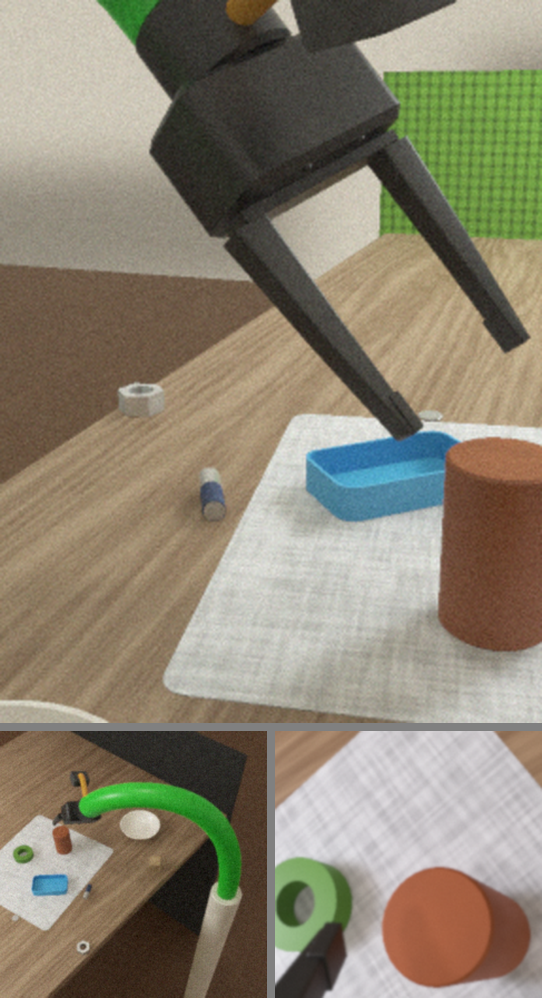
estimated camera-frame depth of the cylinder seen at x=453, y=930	0.19 m.
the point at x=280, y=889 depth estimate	0.32 m.
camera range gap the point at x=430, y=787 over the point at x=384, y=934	0.10 m.
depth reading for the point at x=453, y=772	0.30 m.
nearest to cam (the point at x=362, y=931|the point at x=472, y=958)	The point at x=472, y=958.
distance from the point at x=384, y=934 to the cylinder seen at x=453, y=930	0.03 m.
